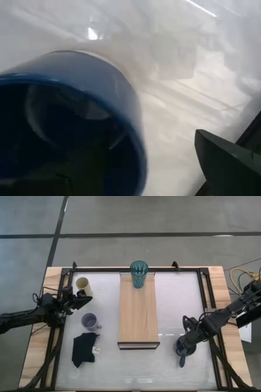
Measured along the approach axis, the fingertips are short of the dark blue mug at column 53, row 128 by 6 centimetres.
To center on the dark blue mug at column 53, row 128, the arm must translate left.
